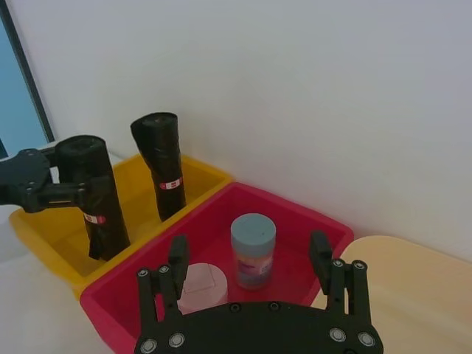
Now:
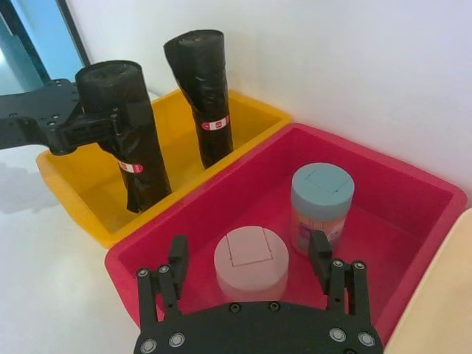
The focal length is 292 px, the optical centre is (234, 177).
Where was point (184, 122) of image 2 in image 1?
[143, 181]
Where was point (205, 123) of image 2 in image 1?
[162, 183]
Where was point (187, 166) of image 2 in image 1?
[145, 219]
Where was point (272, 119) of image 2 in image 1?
[217, 179]
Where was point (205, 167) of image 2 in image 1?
[162, 220]
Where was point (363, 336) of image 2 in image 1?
on the gripper
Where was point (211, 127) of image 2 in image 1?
[167, 187]
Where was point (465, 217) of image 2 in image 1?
[350, 247]
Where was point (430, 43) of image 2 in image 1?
[317, 131]
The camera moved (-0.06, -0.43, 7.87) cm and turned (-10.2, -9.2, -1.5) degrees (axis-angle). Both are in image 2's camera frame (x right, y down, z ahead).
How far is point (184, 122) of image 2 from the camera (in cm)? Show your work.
Same point in image 1: (143, 181)
Lens distortion: small
Corrected for the turn = (143, 181) rotated by (10.2, 9.2, 1.5) degrees = (192, 128)
Shift in x = 192 - 184 = 8 px, too small to triangulate
Depth by eye ≈ 42.8 cm
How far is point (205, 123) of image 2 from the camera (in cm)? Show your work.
Same point in image 1: (162, 183)
Lens distortion: small
Corrected for the turn = (162, 183) rotated by (10.2, 9.2, 1.5) degrees = (210, 130)
Shift in y = 130 - 123 = 7 px, too small to triangulate
Depth by eye ≈ 31.9 cm
